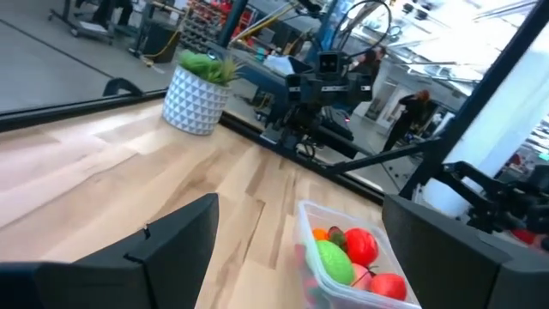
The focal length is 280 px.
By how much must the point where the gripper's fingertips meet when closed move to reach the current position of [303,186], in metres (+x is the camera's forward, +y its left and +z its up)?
(0.426, -0.041, -0.037)

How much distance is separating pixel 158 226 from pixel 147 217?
10.59 inches

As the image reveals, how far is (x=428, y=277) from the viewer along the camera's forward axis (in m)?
0.080

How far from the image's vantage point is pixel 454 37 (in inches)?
142.12

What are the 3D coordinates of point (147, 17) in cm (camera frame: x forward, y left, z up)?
(358.2, 169.0, 182.2)

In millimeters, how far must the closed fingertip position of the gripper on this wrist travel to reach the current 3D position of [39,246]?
258

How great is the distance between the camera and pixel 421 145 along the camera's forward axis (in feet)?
2.353

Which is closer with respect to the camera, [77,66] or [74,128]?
[74,128]

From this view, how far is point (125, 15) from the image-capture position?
3767 millimetres

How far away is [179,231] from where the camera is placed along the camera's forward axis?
73 millimetres

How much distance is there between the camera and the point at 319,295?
31.8 cm

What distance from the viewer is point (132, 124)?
1.531ft

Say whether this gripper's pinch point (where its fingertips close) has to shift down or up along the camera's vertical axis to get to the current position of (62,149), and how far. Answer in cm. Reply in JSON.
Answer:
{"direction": "up", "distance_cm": 2.9}

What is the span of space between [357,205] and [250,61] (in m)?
0.780

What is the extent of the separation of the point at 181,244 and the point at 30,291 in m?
0.039

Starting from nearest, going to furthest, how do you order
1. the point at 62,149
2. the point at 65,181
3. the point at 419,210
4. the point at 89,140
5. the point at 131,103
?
the point at 419,210 → the point at 65,181 → the point at 62,149 → the point at 89,140 → the point at 131,103

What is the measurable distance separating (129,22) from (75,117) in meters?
4.252

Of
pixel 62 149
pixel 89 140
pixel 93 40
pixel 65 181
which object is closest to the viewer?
pixel 65 181

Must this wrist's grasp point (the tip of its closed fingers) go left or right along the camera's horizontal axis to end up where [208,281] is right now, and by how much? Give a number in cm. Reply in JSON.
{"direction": "left", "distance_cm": 7.9}

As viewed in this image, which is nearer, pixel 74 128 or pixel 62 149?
pixel 62 149

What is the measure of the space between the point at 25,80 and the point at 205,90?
238.1 centimetres

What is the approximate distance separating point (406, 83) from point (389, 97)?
32.8 cm

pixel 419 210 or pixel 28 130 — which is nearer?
pixel 419 210

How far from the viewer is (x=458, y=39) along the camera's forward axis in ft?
11.796

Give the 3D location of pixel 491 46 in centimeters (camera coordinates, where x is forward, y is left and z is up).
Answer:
(345.9, -270.0, 139.6)

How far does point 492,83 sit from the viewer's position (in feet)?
2.004

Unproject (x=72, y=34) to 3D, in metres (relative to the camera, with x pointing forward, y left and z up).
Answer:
(3.303, 2.460, 1.478)
